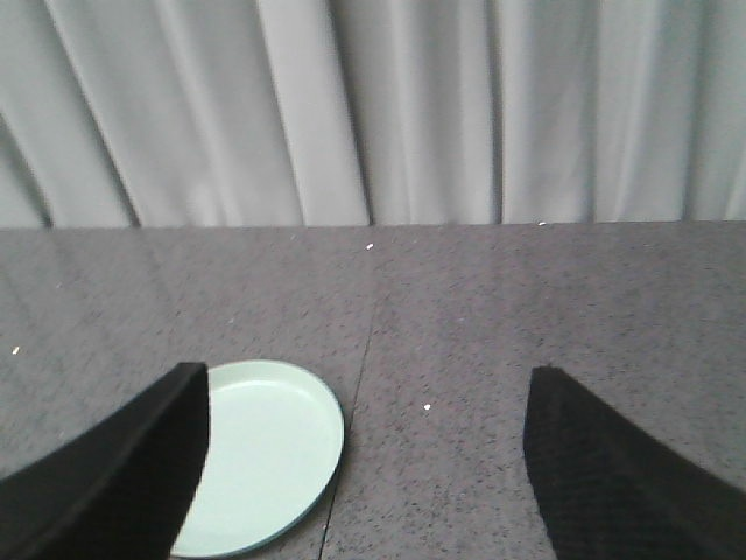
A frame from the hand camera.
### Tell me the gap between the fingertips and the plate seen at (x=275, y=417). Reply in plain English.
The straight-line distance between the gripper tips and the plate seen at (x=275, y=417) is 41.6 centimeters.

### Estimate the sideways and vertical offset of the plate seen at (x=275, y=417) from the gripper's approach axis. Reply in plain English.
In the tool frame, pointing the fingers straight at the plate seen at (x=275, y=417) calls for a shift of 7.9 centimeters to the left and 24.3 centimeters down.

